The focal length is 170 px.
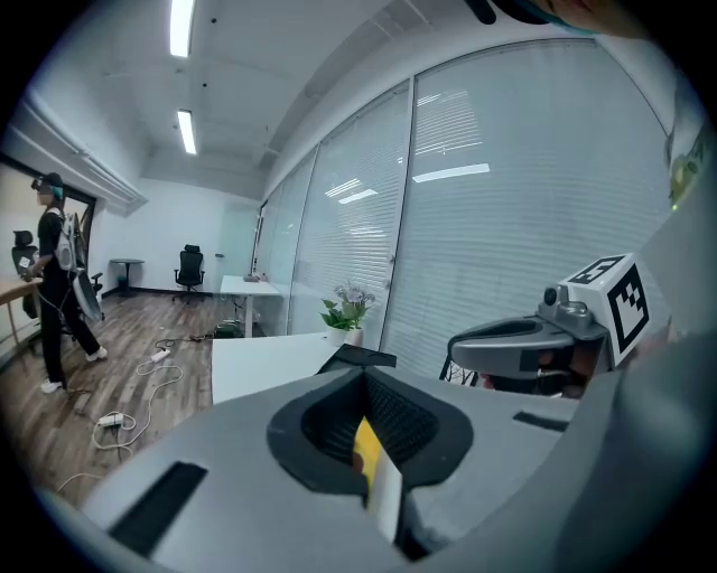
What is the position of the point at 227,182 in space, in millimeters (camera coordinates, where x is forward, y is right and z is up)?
(2995, -3075, 2386)

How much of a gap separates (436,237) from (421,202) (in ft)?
0.564

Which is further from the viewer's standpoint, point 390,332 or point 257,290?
point 257,290

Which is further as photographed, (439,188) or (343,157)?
(343,157)

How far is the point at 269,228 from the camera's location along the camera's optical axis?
101.14 inches

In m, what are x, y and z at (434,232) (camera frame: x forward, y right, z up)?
(0.579, 0.271, 0.195)

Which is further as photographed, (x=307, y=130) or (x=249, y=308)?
(x=307, y=130)

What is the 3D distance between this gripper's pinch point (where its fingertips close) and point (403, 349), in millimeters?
590

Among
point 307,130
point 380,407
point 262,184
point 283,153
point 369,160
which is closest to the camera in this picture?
point 380,407

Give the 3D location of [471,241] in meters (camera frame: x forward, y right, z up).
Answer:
(0.482, 0.358, 0.143)

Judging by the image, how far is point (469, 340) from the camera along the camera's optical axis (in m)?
0.132

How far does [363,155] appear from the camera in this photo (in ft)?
2.991

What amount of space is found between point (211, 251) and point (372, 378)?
456.9cm

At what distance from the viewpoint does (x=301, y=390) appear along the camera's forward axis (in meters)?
0.073

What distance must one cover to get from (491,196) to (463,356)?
56.8 cm

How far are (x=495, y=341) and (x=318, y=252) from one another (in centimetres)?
118.6

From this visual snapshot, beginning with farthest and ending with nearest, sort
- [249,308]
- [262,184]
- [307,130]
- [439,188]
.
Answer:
[262,184] > [307,130] > [249,308] > [439,188]

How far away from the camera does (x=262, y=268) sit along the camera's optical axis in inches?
104.08

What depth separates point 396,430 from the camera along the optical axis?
0.218 feet

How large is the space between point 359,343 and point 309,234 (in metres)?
1.014

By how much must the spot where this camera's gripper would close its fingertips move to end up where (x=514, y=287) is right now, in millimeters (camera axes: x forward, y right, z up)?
(274, 432, 48)

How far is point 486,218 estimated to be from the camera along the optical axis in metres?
0.445

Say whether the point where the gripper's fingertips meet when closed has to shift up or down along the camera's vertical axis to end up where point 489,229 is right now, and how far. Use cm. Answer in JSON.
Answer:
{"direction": "up", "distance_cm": 22.6}

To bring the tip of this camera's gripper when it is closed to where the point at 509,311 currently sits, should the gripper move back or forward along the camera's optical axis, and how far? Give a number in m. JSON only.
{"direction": "forward", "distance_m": 0.281}

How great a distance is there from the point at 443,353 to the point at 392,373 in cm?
52.9

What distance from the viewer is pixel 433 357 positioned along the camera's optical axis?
549 mm

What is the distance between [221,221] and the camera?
3094mm
